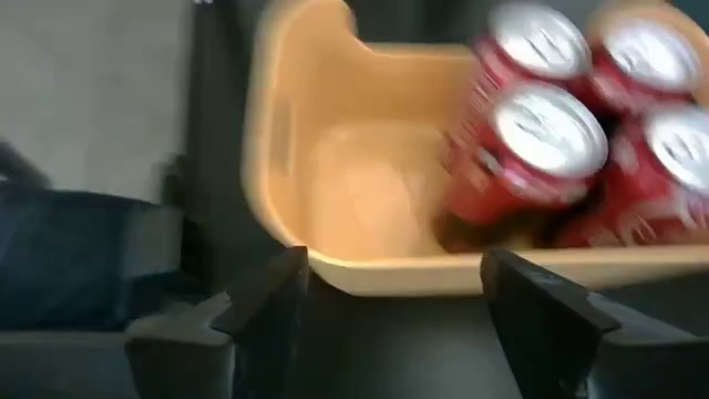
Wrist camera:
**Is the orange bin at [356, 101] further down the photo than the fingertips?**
no

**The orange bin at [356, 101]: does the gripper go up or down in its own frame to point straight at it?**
up

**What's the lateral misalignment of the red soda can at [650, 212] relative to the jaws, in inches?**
right: 5.3 inches

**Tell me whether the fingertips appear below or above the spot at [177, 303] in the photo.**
above

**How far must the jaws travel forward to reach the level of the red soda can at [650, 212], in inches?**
2.7 inches

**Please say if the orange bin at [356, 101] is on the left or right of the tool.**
left

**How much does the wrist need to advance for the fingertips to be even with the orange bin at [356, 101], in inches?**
8.2 inches

